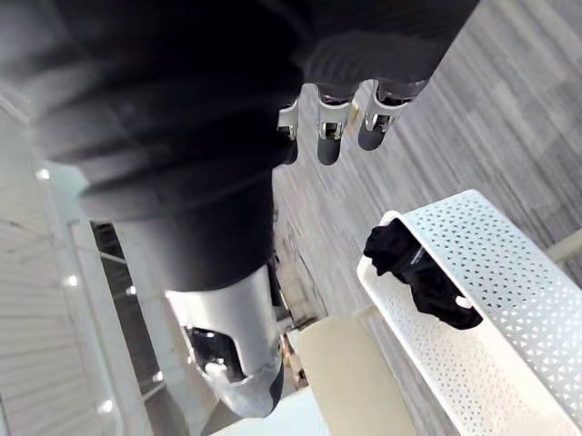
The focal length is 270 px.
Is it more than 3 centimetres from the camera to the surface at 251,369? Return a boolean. true
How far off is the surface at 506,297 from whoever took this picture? The surface at 506,297 sits about 32.3 centimetres away.
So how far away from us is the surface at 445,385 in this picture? 47.2 centimetres from the camera.
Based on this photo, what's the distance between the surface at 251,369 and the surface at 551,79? Around 83.1 centimetres, point to point.
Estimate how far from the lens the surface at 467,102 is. Roughly 75.8 centimetres from the viewpoint.
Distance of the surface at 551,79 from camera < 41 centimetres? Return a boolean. false
